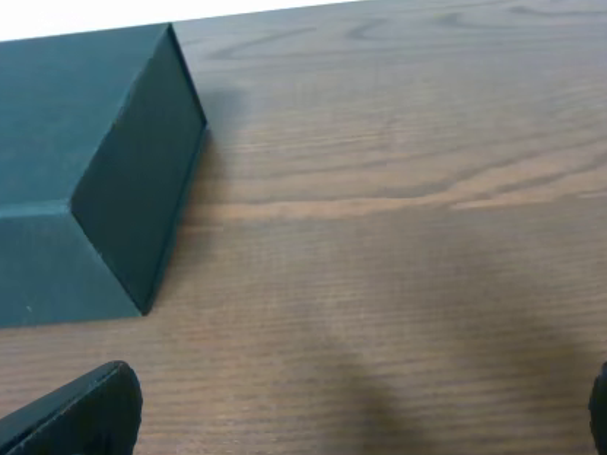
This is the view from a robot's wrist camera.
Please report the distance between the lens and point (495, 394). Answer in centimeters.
19.4 cm from the camera.
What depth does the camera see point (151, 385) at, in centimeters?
Approximately 23.1 cm.
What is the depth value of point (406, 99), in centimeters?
The depth is 36.4 cm.
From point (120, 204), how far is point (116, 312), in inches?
Close to 2.3 in.
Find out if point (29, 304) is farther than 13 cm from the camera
Yes
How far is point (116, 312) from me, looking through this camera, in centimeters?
Roughly 25.8 cm from the viewpoint.
